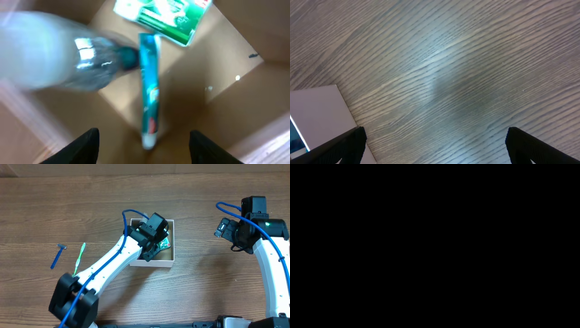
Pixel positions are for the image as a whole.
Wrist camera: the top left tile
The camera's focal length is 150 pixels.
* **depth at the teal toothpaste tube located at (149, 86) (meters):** 0.17
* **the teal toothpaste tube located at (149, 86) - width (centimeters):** 2
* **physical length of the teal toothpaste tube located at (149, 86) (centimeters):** 15
